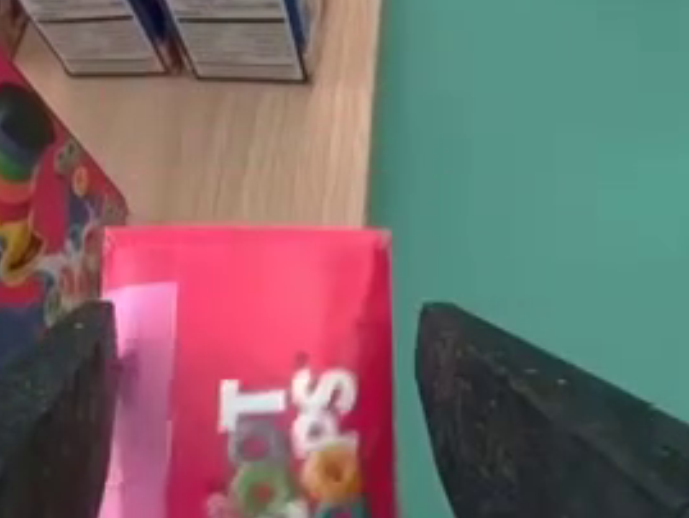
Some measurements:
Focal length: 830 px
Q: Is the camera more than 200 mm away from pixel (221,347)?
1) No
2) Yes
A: 1)
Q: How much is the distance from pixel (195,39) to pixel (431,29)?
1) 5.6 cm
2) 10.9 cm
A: 2)
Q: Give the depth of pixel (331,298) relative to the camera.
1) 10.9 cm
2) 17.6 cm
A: 1)
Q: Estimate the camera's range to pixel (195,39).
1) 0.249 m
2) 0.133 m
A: 1)
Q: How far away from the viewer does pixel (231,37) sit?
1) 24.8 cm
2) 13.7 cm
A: 1)
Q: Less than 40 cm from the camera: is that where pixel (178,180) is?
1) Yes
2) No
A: 1)
